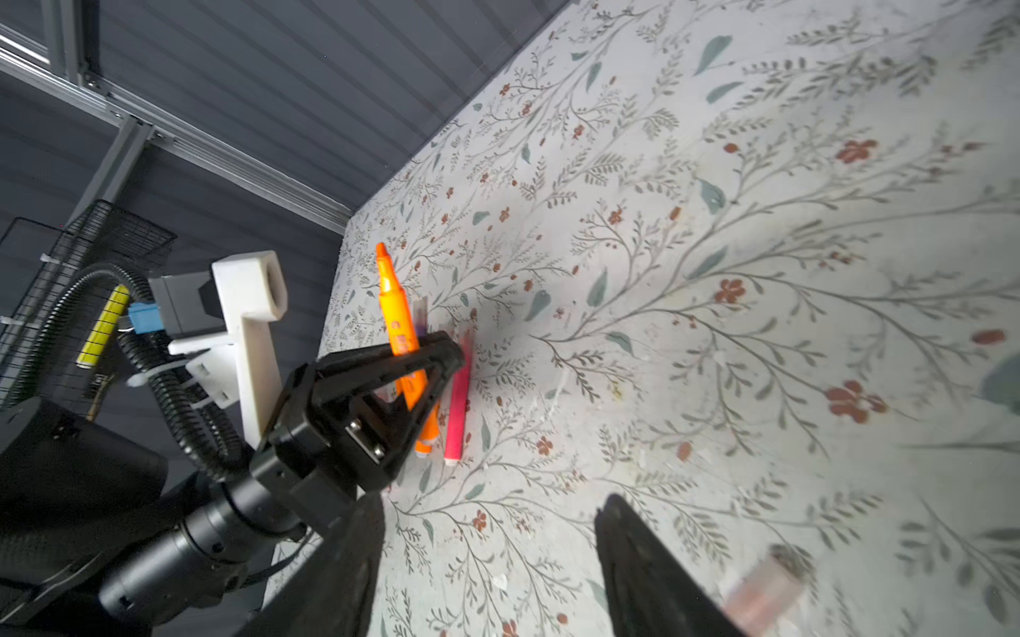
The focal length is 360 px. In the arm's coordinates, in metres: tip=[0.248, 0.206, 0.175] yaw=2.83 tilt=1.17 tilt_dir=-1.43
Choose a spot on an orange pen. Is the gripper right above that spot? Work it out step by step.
Orange pen: pixel (394, 306)
Where the gripper would land: (701, 517)
Gap right in the picture ≈ -0.084 m
Gap up in the picture ≈ 0.098 m
Picture right, in the arm's axes = (cos(yaw), sin(yaw)) = (cos(2.83), sin(2.83)) = (-0.952, 0.307)
Picture up, in the arm's axes = (-sin(yaw), cos(yaw)) = (-0.307, -0.952)
Move = gap right × picture right + gap up × picture up = -0.084 × (-0.952, 0.307) + 0.098 × (-0.307, -0.952) = (0.050, -0.119) m
New position = tip + move = (0.248, 0.206) + (0.050, -0.119) = (0.298, 0.087) m
Length of the move = √(0.050² + (-0.119)²) = 0.129 m
Lined up (within 0.02 m)? 0.129 ≥ 0.02, so no
